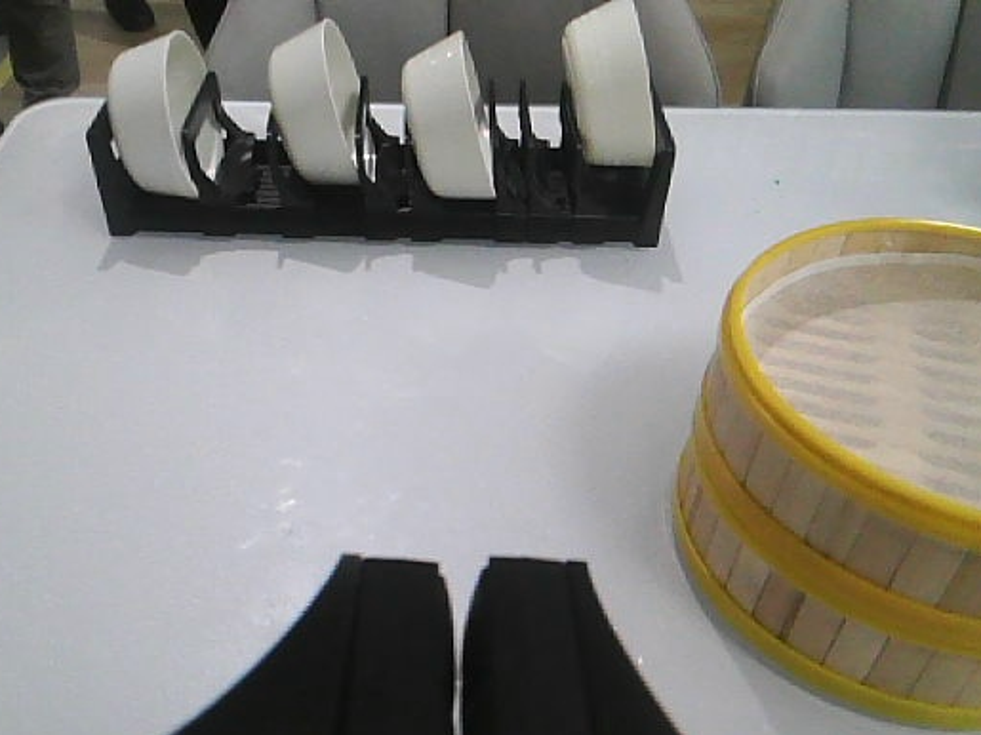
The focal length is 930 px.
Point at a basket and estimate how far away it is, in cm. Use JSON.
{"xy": [871, 490], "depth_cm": 34.7}
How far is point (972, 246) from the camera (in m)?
0.48
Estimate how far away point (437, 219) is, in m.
0.68
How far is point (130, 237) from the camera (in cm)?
68.0
